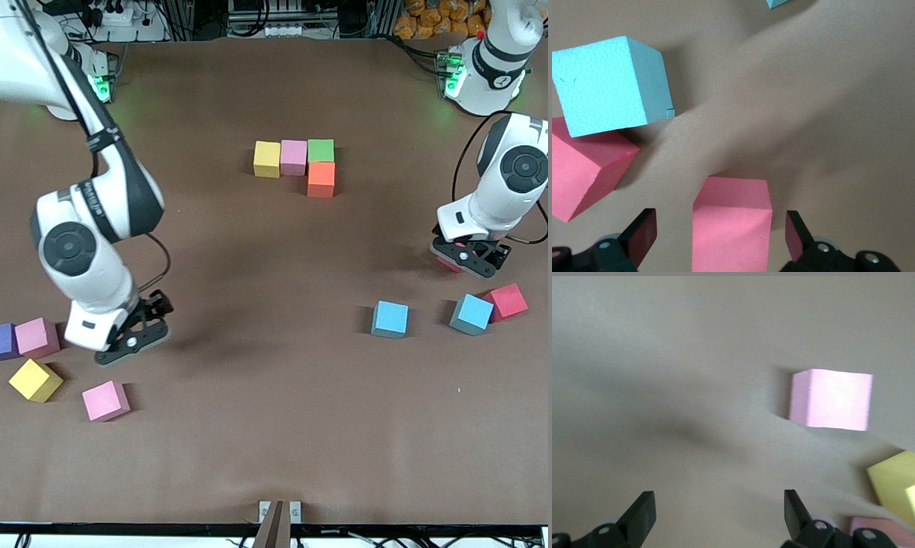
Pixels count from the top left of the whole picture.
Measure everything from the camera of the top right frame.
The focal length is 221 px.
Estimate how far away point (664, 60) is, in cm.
20.2
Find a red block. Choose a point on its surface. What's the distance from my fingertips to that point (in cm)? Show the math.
Where the fingertips would meet: at (721, 221), depth ≈ 16.4 cm
Red block: at (732, 224), depth ≈ 16.5 cm
Ahead = object depth - fingertip depth = 16.5 - 16.4 = 0.1 cm
Right of the fingertips ≈ 0.8 cm
Down from the fingertips ≈ 0.3 cm
Total distance = √(ahead² + right² + down²) = √(0.1² + 0.8² + 0.3²) = 0.9 cm
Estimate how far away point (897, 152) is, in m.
0.206
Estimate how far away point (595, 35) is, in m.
0.202
